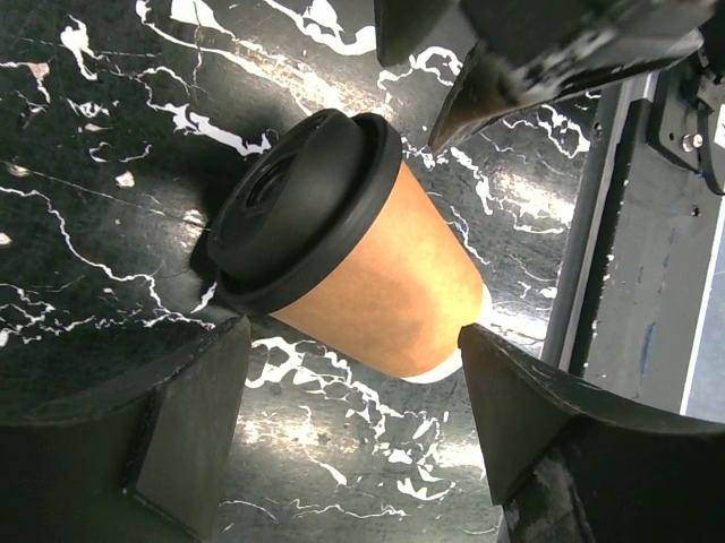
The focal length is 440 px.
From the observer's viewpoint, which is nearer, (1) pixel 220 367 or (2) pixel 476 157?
(1) pixel 220 367

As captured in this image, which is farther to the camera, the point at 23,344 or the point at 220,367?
the point at 23,344

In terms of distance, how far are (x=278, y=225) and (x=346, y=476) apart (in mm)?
157

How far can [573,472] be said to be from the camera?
7.4 cm

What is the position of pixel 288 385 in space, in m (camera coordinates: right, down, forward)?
(-0.037, 0.054, 0.216)

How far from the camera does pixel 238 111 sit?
0.201 meters

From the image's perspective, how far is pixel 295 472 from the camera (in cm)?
21.9

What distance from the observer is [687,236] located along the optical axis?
1.143 feet

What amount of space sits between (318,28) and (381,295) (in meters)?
0.147

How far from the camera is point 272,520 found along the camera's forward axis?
0.214 meters

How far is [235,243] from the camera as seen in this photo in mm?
147

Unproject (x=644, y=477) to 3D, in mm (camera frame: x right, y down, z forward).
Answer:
(36, 26, 56)

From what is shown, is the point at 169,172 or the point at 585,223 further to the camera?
the point at 585,223

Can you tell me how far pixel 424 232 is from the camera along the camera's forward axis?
0.157m

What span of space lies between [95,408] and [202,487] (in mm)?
42

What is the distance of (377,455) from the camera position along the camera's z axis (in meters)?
0.239

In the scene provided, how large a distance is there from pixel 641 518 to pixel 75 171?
0.675 feet

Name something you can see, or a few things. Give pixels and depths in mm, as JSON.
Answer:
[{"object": "cup", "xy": [385, 283], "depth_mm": 149}]
